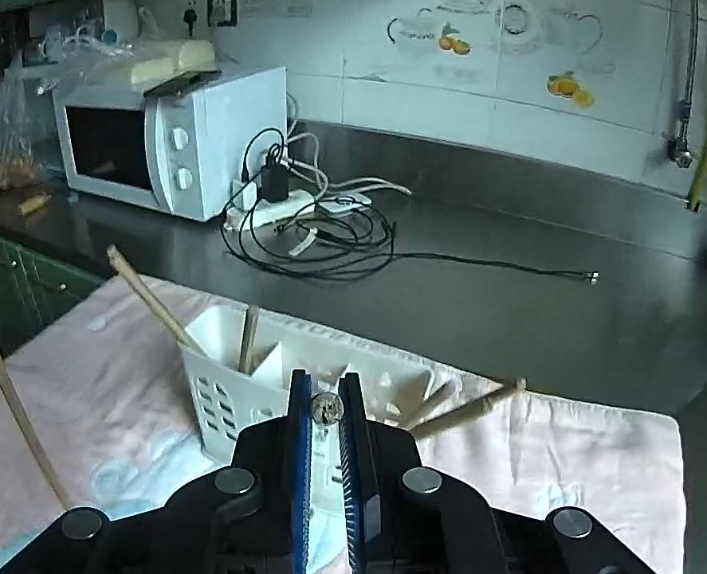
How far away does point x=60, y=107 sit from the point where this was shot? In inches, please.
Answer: Roughly 34 inches from the viewpoint.
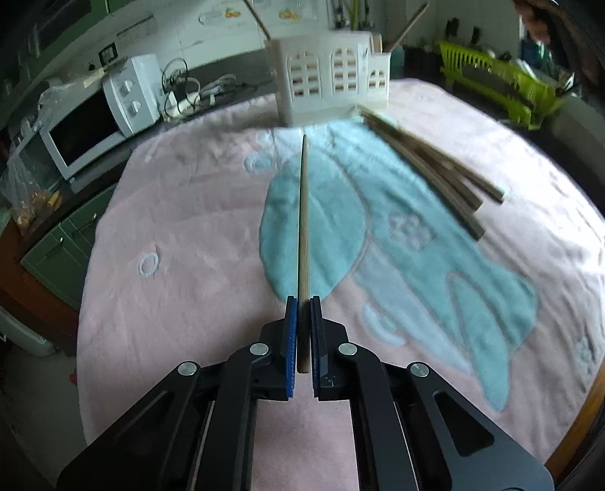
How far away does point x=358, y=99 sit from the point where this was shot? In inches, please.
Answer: Roughly 12 inches from the viewpoint.
